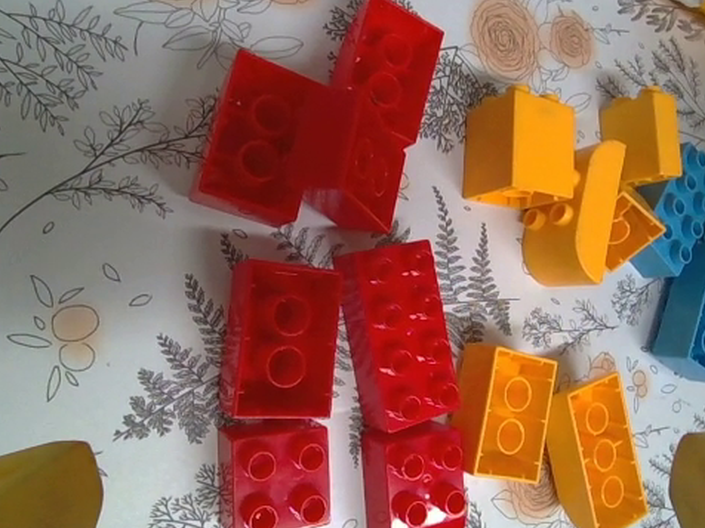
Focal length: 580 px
Q: Shifting the orange lego at (505, 385) which way, right or left in the camera view, would widen the horizontal gap between it and the longer red lego at (393, 311)?
A: right
Q: For a person facing the camera, which one is on their left, the longer red lego at (393, 311) or the orange lego at (505, 385)?
A: the orange lego
